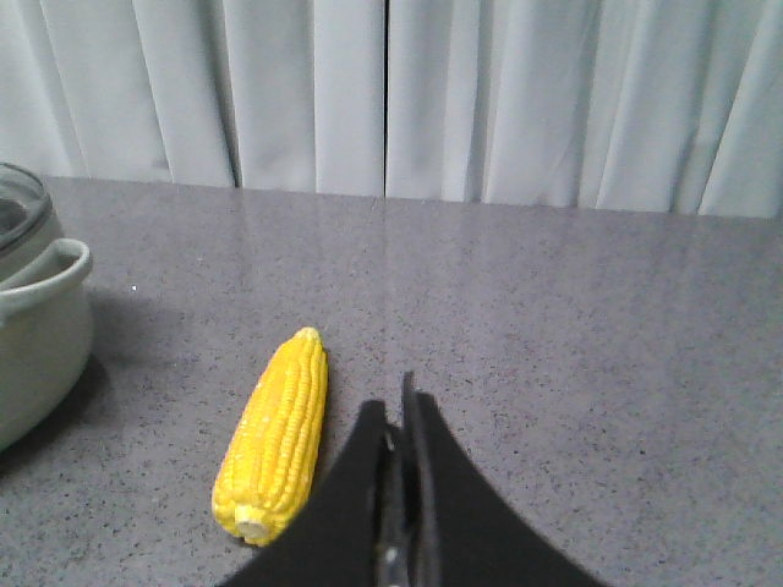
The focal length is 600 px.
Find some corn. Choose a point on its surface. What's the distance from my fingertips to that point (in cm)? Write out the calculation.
Where the fingertips would meet: at (403, 444), depth ≈ 11.7 cm
Corn: at (264, 477), depth ≈ 32.1 cm
Forward = object depth − fingertip depth = 32.1 − 11.7 = 20.4 cm
Right of the fingertips ≈ -6.8 cm
Down from the fingertips ≈ 7.3 cm
Total distance = √(forward² + right² + down²) = √(20.4² + (-6.8)² + 7.3²) = 22.7 cm
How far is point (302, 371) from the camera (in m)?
0.401
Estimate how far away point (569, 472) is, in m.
0.384
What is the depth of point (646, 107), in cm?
67.9
